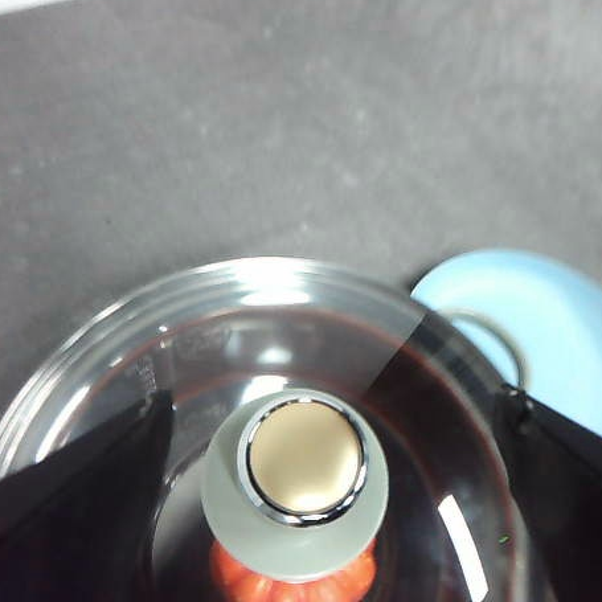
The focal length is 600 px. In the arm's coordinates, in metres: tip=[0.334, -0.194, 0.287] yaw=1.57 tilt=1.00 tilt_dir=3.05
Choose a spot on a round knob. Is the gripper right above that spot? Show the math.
Round knob: pixel (302, 461)
Going straight down, the gripper lands at: (303, 512)
Offset right in the image ≈ -0.001 m
Offset up in the image ≈ 0.017 m
Image right, in the arm's axes = (cos(yaw), sin(yaw)) = (cos(1.57), sin(1.57)) = (0.001, 1.000)
Image up, in the arm's axes = (-sin(yaw), cos(yaw)) = (-1.000, 0.001)
Move = offset right * image right + offset up * image up = -0.001 * (0.001, 1.000) + 0.017 * (-1.000, 0.001) = (-0.017, -0.001) m
Goal = tip + move = (0.334, -0.194) + (-0.017, -0.001) = (0.317, -0.195) m
Distance to move = sqrt((-0.017)^2 + (-0.001)^2) = 0.017 m
Lined up (within 0.02 m)? 0.017 < 0.02, so yes
